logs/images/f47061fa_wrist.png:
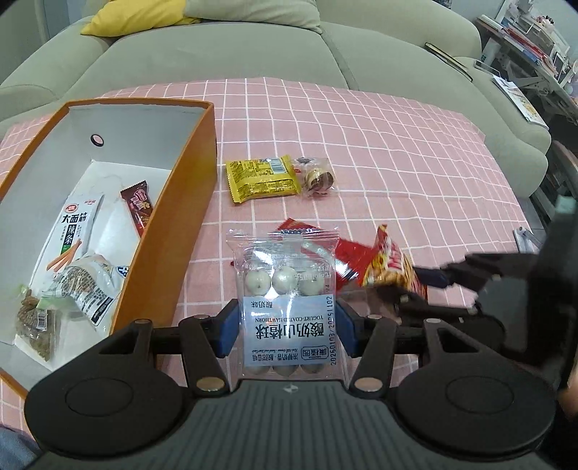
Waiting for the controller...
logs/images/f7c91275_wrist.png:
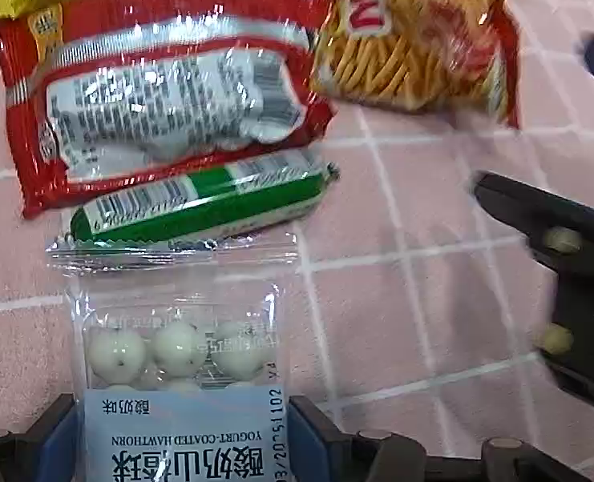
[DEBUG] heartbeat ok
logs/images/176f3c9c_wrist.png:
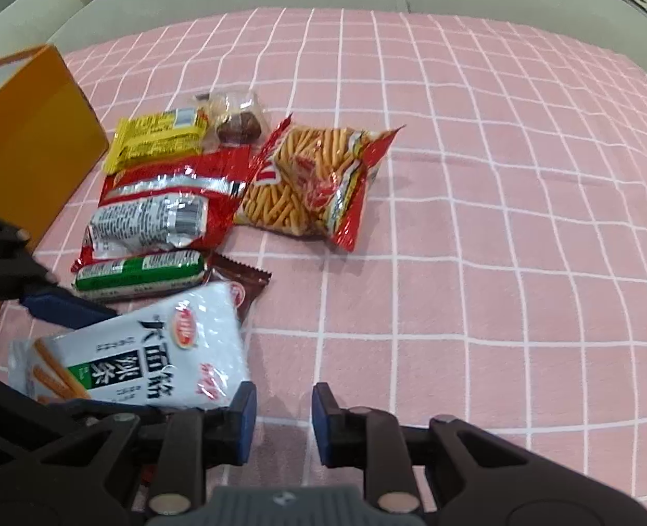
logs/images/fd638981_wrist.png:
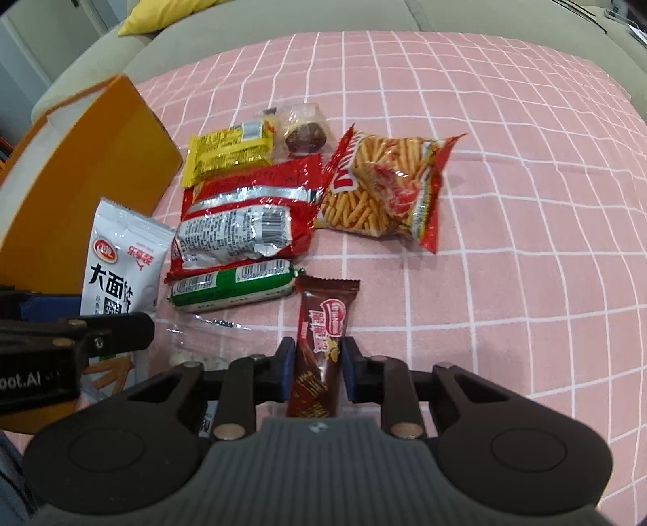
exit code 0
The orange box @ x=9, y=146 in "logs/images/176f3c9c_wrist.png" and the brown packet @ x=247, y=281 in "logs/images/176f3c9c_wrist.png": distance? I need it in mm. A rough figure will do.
194
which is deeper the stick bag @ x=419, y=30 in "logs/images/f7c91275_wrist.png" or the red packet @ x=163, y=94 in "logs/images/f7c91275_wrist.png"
stick bag
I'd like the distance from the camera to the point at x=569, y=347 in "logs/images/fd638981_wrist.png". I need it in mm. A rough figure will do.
138
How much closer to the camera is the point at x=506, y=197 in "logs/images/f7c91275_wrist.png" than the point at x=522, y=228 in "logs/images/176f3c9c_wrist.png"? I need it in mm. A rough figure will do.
50
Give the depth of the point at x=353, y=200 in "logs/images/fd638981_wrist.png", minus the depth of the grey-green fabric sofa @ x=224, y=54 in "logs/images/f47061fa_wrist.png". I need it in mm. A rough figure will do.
-317
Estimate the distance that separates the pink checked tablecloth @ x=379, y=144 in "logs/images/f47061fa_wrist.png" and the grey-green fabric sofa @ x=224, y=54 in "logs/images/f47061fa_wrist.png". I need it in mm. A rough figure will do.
412
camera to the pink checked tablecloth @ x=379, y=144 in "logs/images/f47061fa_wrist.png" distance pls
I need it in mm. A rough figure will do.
411
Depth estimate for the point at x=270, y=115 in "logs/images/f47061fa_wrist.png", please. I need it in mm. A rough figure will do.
401
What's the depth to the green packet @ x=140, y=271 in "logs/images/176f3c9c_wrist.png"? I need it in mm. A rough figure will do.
198
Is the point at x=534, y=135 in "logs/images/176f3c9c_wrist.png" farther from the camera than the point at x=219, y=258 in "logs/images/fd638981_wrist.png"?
yep
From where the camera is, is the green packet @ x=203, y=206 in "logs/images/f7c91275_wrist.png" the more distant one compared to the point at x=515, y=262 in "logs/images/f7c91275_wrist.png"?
nope
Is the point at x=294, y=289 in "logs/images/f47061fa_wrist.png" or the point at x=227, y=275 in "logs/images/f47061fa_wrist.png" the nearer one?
point at x=294, y=289 in "logs/images/f47061fa_wrist.png"
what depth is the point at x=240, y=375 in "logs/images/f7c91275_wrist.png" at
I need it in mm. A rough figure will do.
135
